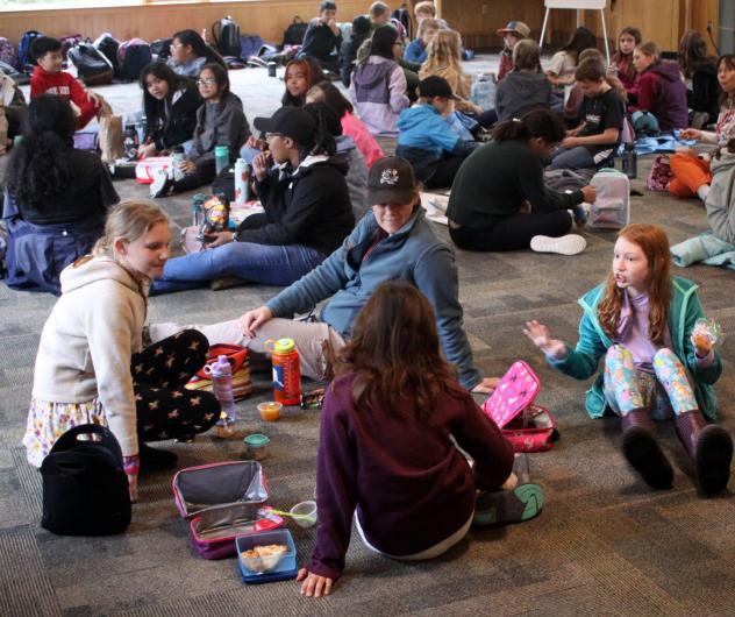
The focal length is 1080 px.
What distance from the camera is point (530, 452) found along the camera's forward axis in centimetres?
368

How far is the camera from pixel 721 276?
5551 millimetres

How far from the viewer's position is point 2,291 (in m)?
5.57

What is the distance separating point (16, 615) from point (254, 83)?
11252 mm

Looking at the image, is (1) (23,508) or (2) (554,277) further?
(2) (554,277)

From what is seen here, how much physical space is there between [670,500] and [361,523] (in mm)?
1032

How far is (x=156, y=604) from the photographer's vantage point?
286cm

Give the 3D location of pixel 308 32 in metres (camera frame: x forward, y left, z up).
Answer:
(14.09, 0.76, 3.60)

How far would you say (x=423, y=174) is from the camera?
748cm

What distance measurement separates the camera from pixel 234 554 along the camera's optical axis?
3.09m

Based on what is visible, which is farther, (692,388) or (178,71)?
(178,71)

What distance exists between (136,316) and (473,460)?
1118 millimetres

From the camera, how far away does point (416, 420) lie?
276 centimetres

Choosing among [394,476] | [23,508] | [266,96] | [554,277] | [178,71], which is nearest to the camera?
[394,476]

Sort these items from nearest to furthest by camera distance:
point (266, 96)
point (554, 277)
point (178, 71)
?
point (554, 277), point (178, 71), point (266, 96)

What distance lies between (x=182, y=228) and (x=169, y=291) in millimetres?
1231

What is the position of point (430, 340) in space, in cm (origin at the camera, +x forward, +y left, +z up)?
(274, -16, -8)

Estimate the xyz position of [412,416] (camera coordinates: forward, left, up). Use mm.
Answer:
(2748, -114, -273)

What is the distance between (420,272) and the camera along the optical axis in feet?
12.5

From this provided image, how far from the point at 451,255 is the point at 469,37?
1374 cm

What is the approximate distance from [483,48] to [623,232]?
13766 mm

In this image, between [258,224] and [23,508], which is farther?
[258,224]

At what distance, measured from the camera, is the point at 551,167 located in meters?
7.54
